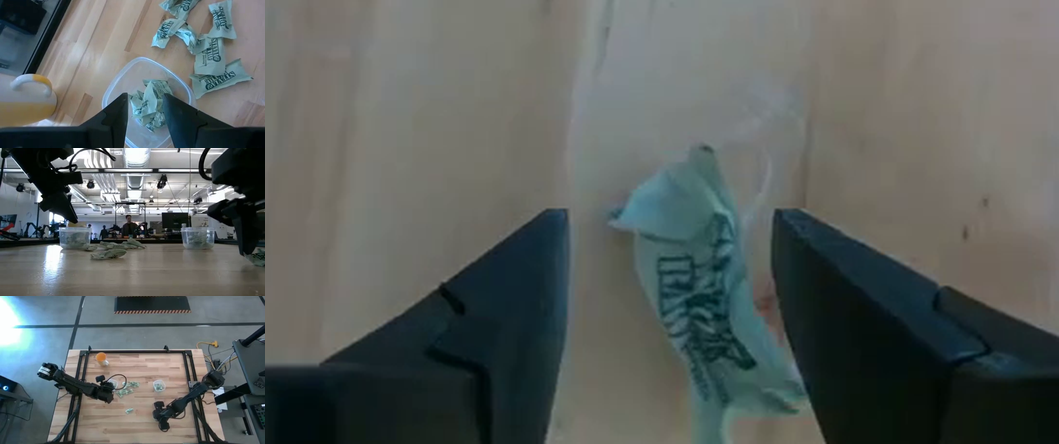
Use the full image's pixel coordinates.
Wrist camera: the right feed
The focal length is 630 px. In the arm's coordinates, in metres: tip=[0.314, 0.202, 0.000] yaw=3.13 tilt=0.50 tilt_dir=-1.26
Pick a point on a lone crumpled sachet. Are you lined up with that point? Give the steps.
Lone crumpled sachet: pixel (698, 302)
Going straight down, the gripper lands at: (686, 241)
Error right in the picture ~ 0.002 m
Error up in the picture ~ -0.011 m
Picture right, in the arm's axes = (cos(yaw), sin(yaw)) = (cos(3.13), sin(3.13)) = (-1.000, 0.012)
Picture up, in the arm's axes = (-sin(yaw), cos(yaw)) = (-0.012, -1.000)
Move = error right * picture right + error up * picture up = 0.002 * (-1.000, 0.012) + (-0.011) * (-0.012, -1.000) = (-0.002, 0.011) m
New position = tip + move = (0.314, 0.202) + (-0.002, 0.011) = (0.312, 0.213) m
Length of the move = sqrt((-0.002)**2 + 0.011**2) = 0.011 m
Lined up (within 0.02 m)? 0.011 < 0.02, so yes
